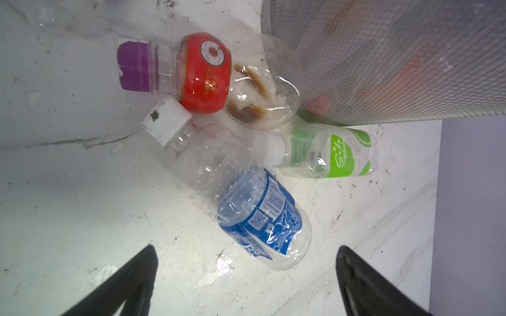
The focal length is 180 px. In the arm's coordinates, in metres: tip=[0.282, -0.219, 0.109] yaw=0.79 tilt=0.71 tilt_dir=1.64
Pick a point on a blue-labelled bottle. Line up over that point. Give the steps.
Blue-labelled bottle: pixel (257, 218)
Going straight down, the gripper lands at: (200, 215)
Offset right in the image ≈ 0.026 m
Offset up in the image ≈ 0.008 m
Image right, in the arm's axes = (cos(yaw), sin(yaw)) = (cos(0.79), sin(0.79)) = (0.704, 0.710)
Image up, in the arm's axes = (-sin(yaw), cos(yaw)) = (-0.710, 0.704)
Move = offset right × image right + offset up × image up = 0.026 × (0.704, 0.710) + 0.008 × (-0.710, 0.704) = (0.013, 0.024) m
New position = tip + move = (0.282, -0.219) + (0.013, 0.024) = (0.295, -0.195) m
Length of the move = √(0.013² + 0.024²) = 0.027 m
Lined up already (within 0.02 m)? 0.027 ≥ 0.02, so no
